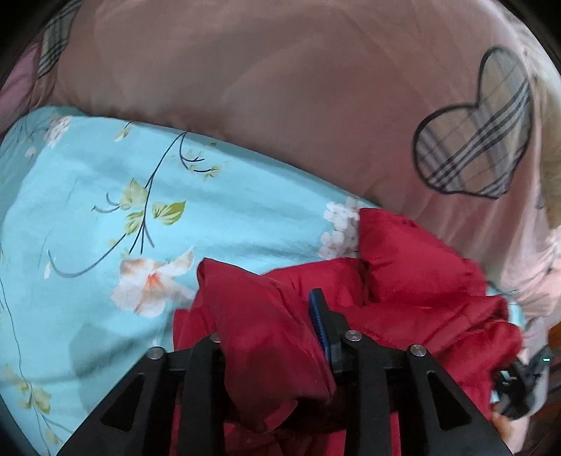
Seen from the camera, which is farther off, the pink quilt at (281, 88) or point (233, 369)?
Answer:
The pink quilt at (281, 88), it's more distant.
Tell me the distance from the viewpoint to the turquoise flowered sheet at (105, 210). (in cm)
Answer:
It's about 13.1 cm away.
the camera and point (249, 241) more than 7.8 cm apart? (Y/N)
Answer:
Y.
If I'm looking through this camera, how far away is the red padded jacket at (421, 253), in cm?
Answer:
Close to 14.9 cm.
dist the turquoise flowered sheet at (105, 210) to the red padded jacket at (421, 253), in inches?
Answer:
I'd say 9.9 in.
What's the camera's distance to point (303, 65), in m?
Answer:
0.125 m, roughly.
